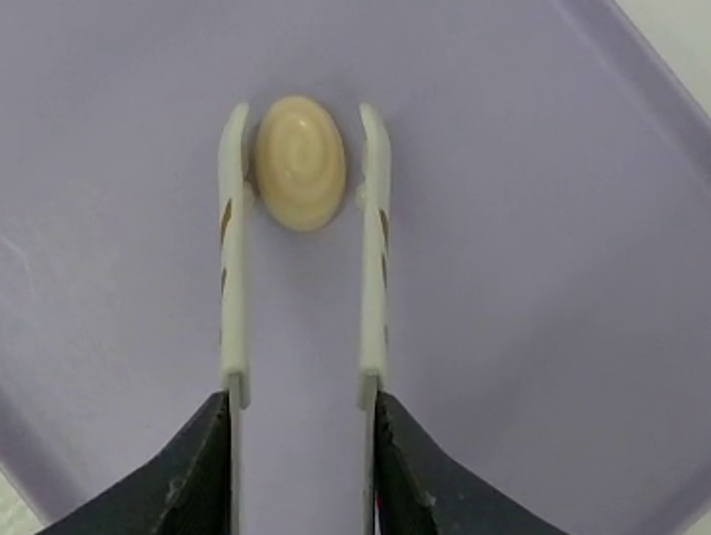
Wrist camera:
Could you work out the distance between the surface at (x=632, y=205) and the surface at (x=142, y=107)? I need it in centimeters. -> 15.1
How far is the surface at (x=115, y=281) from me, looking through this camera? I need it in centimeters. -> 22.0
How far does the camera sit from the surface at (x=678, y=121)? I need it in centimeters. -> 23.9
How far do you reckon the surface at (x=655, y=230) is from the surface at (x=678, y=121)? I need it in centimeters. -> 3.4
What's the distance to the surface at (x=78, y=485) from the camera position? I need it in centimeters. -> 21.3
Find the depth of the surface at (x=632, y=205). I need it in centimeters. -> 23.7
